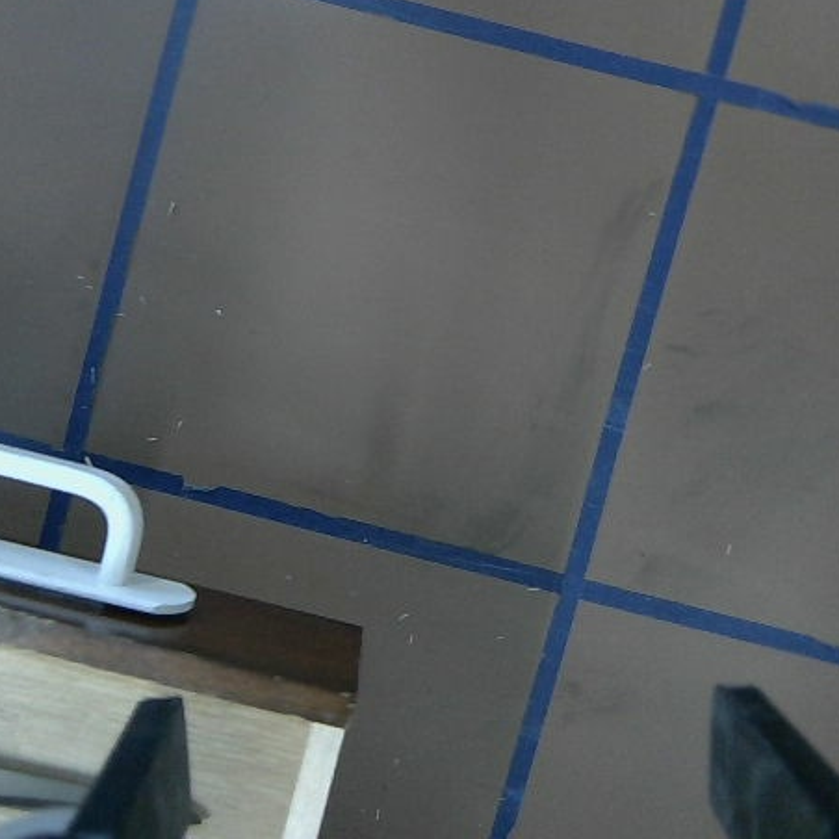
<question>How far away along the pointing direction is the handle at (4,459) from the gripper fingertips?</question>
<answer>~9.5 cm</answer>
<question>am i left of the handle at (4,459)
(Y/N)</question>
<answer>N</answer>
